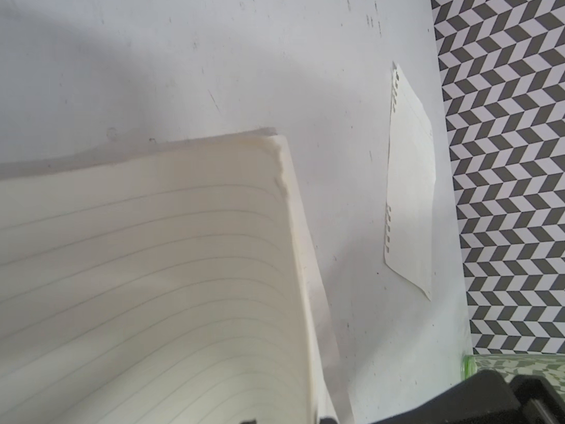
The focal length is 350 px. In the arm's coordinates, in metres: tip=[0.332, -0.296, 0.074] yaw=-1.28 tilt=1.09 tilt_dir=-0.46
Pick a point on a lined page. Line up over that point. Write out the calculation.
Lined page: pixel (82, 312)
Spot straight below the gripper: (156, 395)
Gap right in the picture ≈ -0.031 m
Gap up in the picture ≈ 0.027 m
Picture right, in the arm's axes = (cos(yaw), sin(yaw)) = (cos(-1.28), sin(-1.28)) = (0.287, -0.958)
Picture up, in the arm's axes = (-sin(yaw), cos(yaw)) = (0.958, 0.287)
Move = gap right × picture right + gap up × picture up = -0.031 × (0.287, -0.958) + 0.027 × (0.958, 0.287) = (0.017, 0.037) m
New position = tip + move = (0.332, -0.296) + (0.017, 0.037) = (0.349, -0.259) m
Distance to move = √(0.017² + 0.037²) = 0.041 m
Lined up to begin with (within 0.02 m)? 0.041 ≥ 0.02, so no
